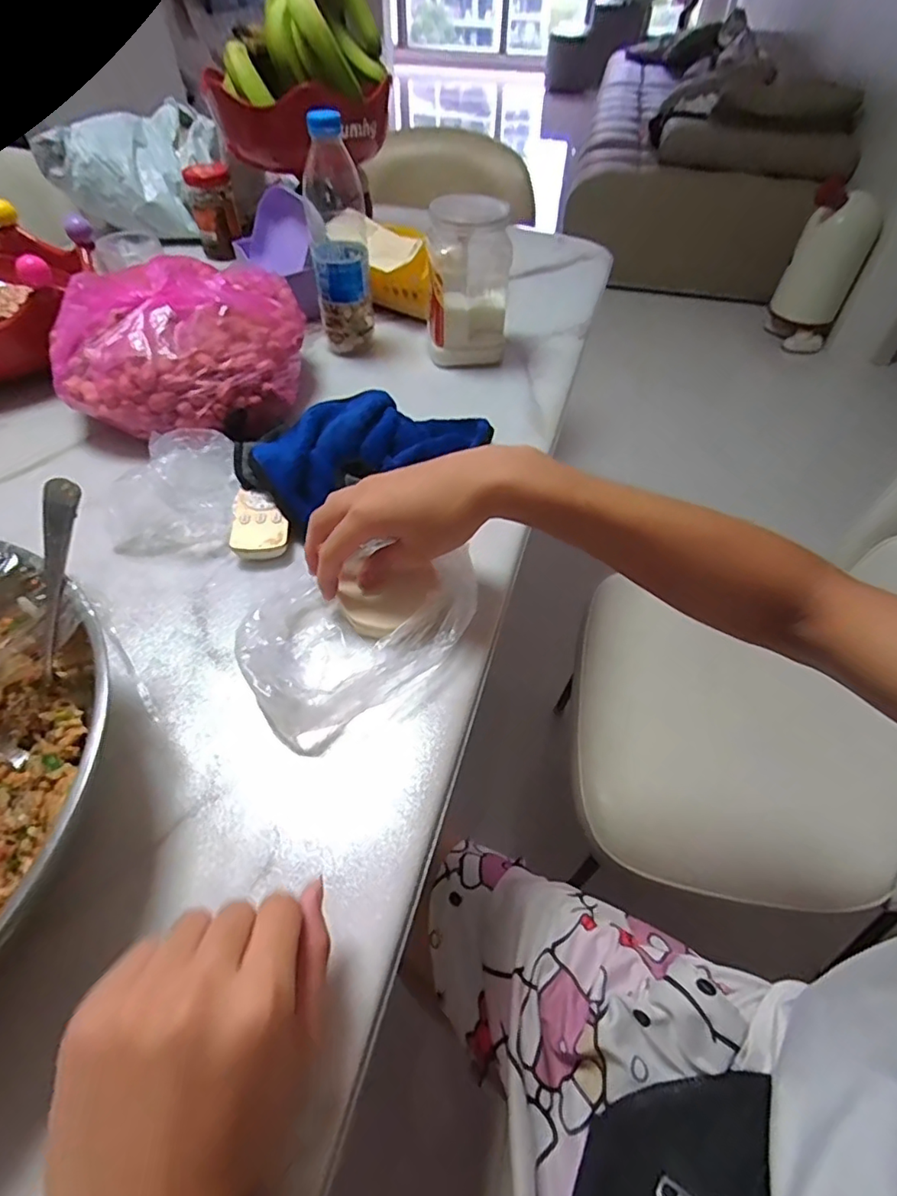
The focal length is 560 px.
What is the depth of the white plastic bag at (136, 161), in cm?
86.1
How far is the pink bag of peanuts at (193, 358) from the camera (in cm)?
57.0
